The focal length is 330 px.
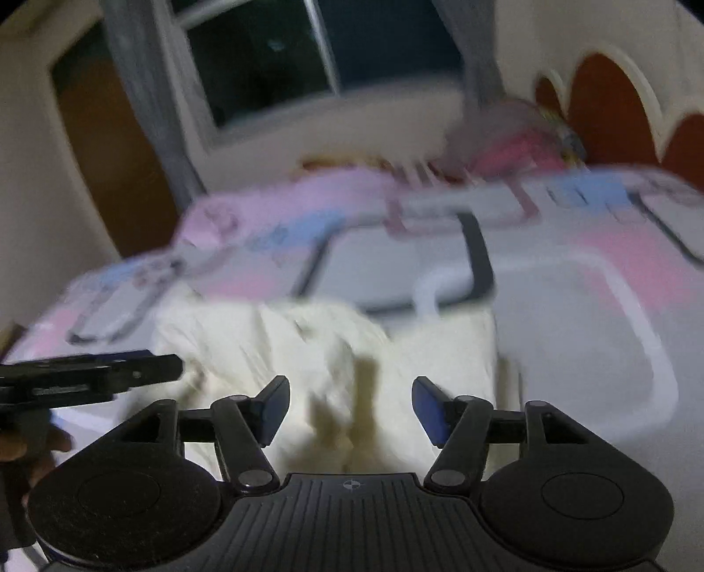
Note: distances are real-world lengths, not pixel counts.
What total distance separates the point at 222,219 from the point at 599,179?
3.009 ft

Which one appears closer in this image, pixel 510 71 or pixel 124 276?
pixel 124 276

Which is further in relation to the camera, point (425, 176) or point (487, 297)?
point (425, 176)

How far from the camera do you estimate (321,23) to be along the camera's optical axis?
137.2cm

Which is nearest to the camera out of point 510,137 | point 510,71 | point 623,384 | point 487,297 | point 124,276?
point 623,384

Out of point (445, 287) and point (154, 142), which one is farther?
point (154, 142)

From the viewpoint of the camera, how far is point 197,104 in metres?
1.620

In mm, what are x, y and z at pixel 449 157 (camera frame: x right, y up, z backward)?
(471, 745, -1476)

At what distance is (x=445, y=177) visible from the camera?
138.6 centimetres

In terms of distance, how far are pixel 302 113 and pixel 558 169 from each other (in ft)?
4.686

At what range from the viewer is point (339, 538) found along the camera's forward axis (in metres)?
0.044

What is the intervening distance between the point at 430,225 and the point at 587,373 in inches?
13.49

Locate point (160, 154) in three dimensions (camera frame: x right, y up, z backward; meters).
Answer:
(-1.217, 0.953, -1.643)

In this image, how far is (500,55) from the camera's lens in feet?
4.415

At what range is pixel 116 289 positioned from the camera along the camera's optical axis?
66.6 cm

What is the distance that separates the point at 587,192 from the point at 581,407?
0.480 metres

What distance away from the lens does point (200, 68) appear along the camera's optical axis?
1.503 metres

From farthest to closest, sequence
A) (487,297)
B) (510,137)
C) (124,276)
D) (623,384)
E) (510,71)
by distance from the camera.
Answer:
1. (510,71)
2. (510,137)
3. (124,276)
4. (487,297)
5. (623,384)

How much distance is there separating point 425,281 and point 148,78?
2.114 metres

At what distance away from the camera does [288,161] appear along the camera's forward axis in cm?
185.9

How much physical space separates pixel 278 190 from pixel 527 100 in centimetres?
161.5

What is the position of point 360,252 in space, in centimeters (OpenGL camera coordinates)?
(0.8, 7.9, -48.1)

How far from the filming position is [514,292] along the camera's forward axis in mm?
338
